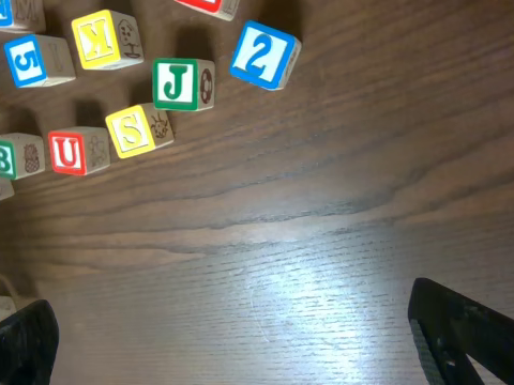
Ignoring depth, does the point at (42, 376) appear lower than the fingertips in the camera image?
Yes
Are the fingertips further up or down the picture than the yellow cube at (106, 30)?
Down
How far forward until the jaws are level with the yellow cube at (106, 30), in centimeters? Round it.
Roughly 16 cm
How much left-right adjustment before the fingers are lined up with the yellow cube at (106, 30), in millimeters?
71 mm to the left
